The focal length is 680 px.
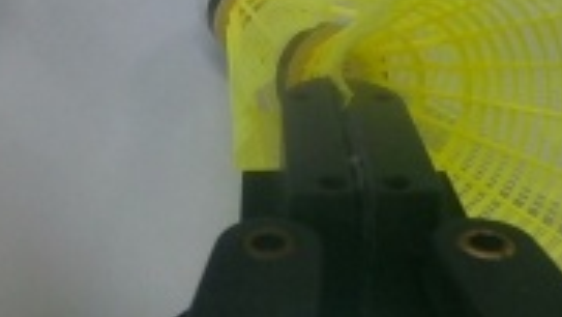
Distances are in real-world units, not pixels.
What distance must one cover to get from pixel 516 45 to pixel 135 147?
0.10 m

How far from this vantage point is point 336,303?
0.272ft

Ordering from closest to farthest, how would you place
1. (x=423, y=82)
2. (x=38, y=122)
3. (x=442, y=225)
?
(x=442, y=225) < (x=423, y=82) < (x=38, y=122)

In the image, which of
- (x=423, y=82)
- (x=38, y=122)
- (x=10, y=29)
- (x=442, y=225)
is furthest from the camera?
(x=10, y=29)

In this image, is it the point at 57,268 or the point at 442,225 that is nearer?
the point at 442,225

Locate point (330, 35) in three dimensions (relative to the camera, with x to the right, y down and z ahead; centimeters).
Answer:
(1.1, -2.7, 14.6)

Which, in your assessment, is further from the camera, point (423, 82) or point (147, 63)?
point (147, 63)

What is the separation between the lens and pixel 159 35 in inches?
8.17

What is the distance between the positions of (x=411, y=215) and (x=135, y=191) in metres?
0.12

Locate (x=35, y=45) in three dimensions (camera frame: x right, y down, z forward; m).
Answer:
(-0.080, -0.037, 0.217)

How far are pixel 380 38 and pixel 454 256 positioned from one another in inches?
3.40

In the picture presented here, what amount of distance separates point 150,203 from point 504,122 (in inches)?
3.60

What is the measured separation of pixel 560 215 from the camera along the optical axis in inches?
5.38

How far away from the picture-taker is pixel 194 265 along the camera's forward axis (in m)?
0.17

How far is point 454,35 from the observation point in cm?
15.1

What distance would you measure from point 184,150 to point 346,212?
0.11m

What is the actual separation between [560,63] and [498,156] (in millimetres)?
24

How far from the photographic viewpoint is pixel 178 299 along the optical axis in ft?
0.54

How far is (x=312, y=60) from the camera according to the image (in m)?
0.15

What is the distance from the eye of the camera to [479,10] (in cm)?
14.5

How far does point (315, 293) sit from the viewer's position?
0.07 meters

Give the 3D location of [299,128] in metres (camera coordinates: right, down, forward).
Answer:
(0.003, -0.005, 0.100)
